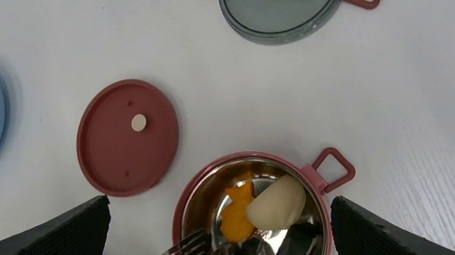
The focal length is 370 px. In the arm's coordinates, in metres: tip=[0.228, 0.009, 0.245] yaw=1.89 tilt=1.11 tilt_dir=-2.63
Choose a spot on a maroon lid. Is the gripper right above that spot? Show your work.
Maroon lid: at (127, 137)
Going straight down, the gripper lands at: (297, 213)
Error right in the picture ≈ -0.212 m
Error up in the picture ≈ 0.094 m
Picture right, in the arm's axes = (cos(yaw), sin(yaw)) = (cos(1.89), sin(1.89)) = (-0.314, 0.949)
Picture up, in the arm's axes = (-sin(yaw), cos(yaw)) = (-0.949, -0.314)
Move = error right × picture right + error up × picture up = -0.212 × (-0.314, 0.949) + 0.094 × (-0.949, -0.314) = (-0.023, -0.231) m
Target = tip + move = (0.228, 0.009) + (-0.023, -0.231) = (0.205, -0.222) m
Distance to move = √((-0.023)² + (-0.231)²) = 0.232 m
Lined up (within 0.02 m)? 0.232 ≥ 0.02, so no
